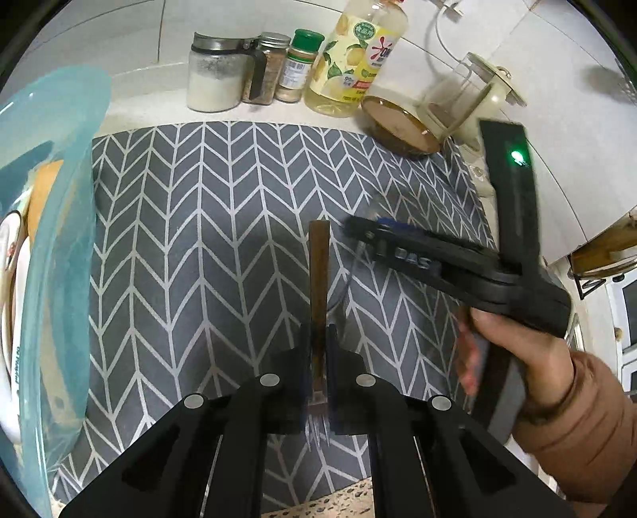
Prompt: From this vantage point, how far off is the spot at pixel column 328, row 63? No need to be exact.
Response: Around 231 millimetres.

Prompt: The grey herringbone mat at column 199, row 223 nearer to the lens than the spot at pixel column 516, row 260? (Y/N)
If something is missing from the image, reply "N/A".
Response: N.

